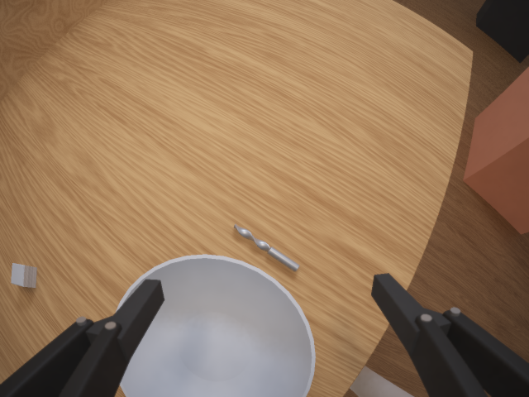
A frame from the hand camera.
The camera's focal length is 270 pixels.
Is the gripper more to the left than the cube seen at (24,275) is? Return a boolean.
False
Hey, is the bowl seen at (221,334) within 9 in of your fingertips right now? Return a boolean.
True
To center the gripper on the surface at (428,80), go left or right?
The surface at (428,80)? right.
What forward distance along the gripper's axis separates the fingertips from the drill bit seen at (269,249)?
Roughly 12.1 cm ahead of the tips.
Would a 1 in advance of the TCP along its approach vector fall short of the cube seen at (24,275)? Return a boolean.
True
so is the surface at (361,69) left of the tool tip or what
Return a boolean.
False
